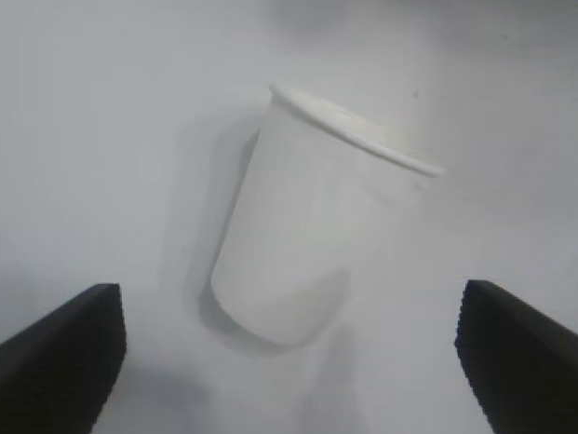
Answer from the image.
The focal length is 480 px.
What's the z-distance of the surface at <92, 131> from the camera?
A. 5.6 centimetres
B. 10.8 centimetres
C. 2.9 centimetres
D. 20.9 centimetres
D
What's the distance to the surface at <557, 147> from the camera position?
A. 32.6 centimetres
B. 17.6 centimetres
B
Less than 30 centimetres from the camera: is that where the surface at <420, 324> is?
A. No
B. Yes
B
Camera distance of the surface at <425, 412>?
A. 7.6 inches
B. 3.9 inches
A
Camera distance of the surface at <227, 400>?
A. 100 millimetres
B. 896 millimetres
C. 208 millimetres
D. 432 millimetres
C
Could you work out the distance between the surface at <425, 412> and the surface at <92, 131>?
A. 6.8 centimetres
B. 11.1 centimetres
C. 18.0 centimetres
C
